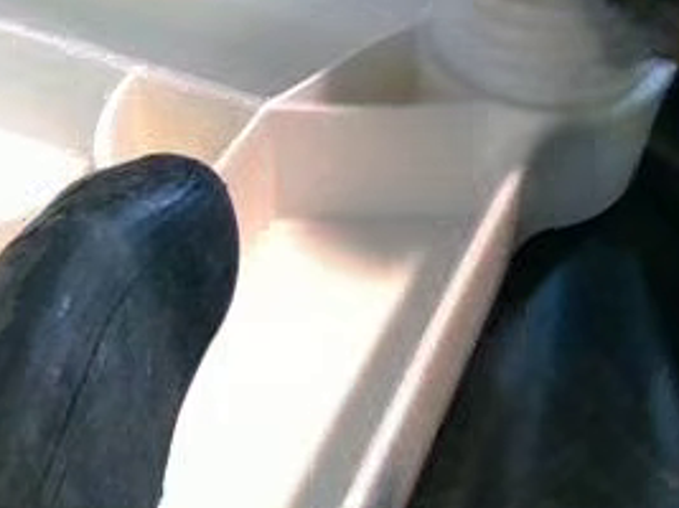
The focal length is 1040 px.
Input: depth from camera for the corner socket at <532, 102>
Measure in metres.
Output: That's 0.188 m.
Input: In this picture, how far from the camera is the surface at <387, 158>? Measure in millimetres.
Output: The depth is 197 mm.
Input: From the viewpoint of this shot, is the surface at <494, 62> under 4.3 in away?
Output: Nope
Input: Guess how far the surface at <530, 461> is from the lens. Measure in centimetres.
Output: I'd estimate 18.6 cm.
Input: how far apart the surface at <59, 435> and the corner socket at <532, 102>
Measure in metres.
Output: Around 0.140 m, point to point.
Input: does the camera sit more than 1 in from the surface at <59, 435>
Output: Yep
